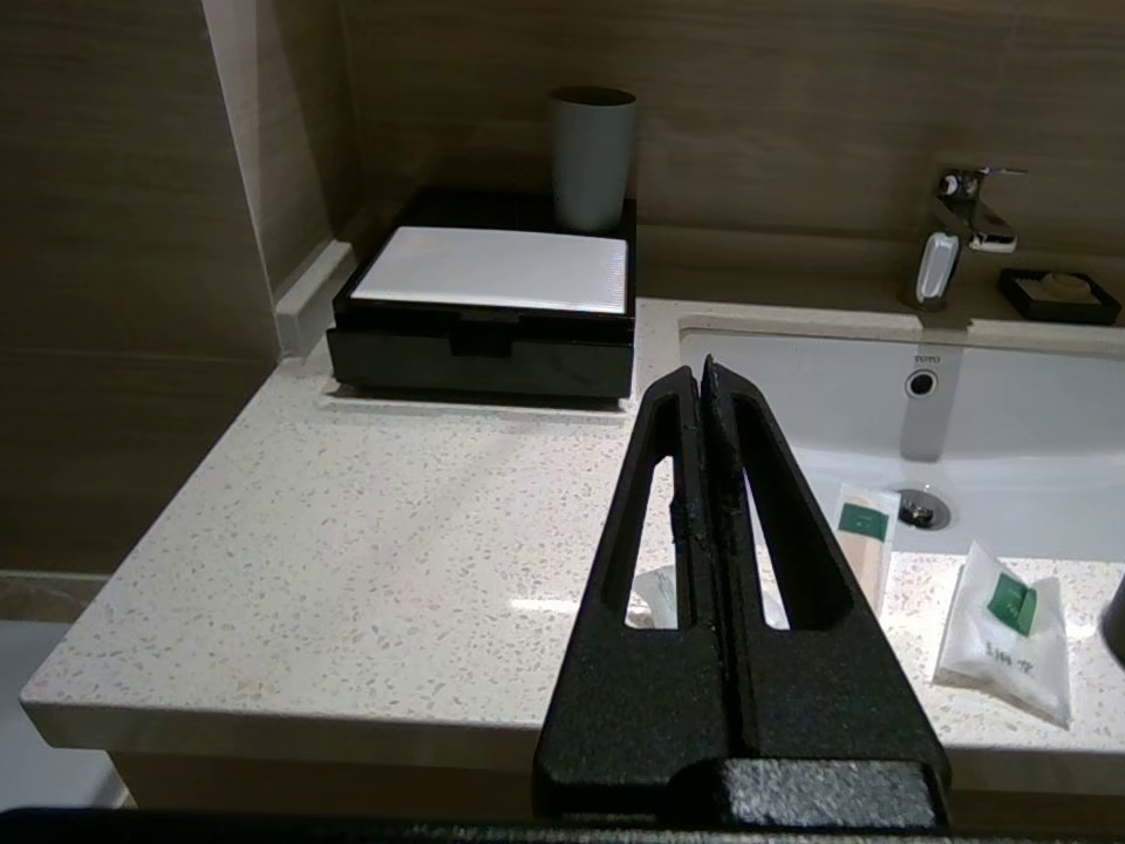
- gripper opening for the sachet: 6.3 centimeters
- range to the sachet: 38.8 centimeters
